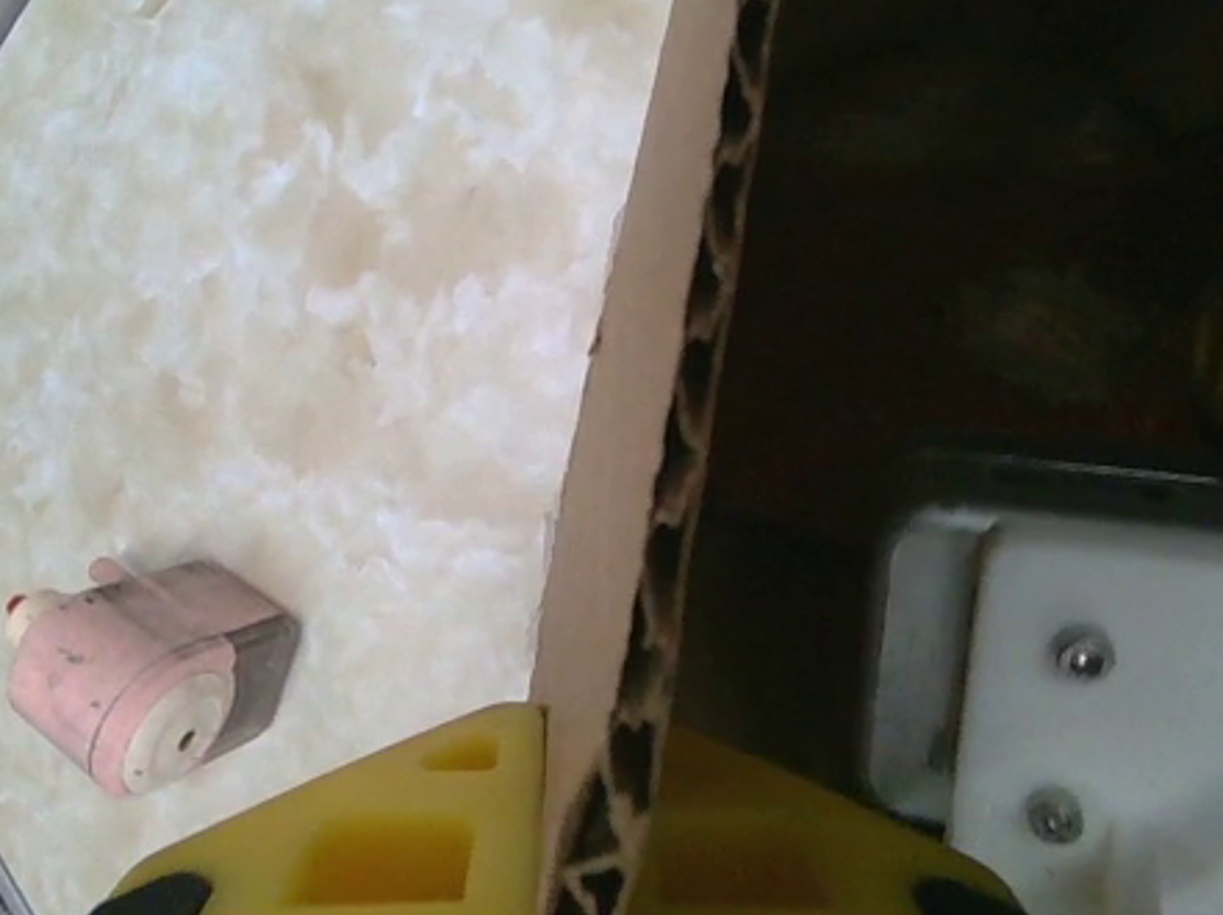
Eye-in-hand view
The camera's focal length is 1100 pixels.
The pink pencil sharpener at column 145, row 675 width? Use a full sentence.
From the image, the width of the pink pencil sharpener at column 145, row 675 is estimated at 10.0 cm.
